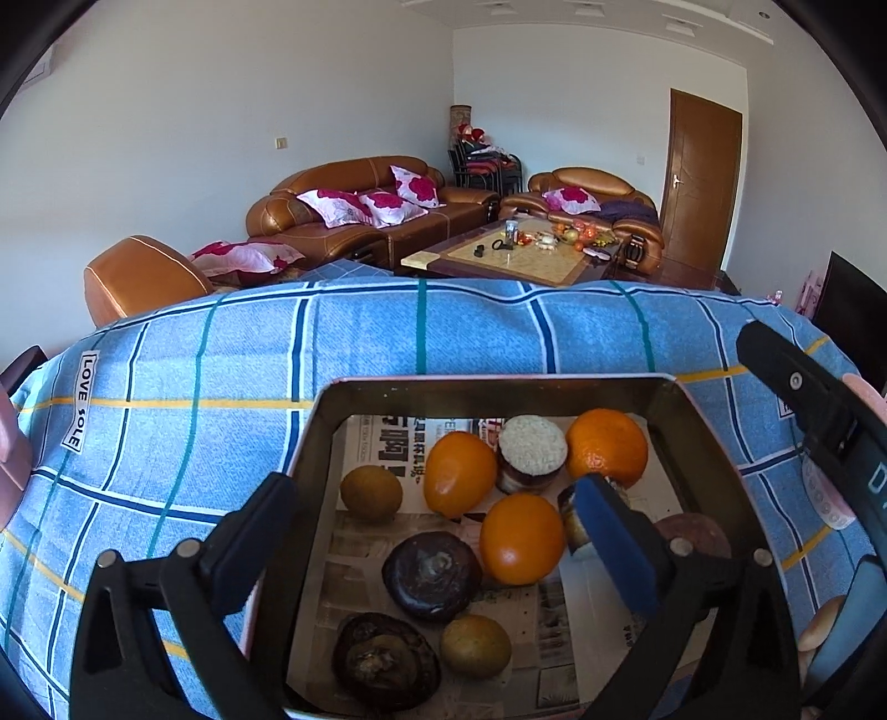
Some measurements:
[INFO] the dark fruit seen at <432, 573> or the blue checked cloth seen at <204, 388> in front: The dark fruit.
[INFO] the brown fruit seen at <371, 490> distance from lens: 14.7 cm.
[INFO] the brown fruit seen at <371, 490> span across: 2.9 cm.
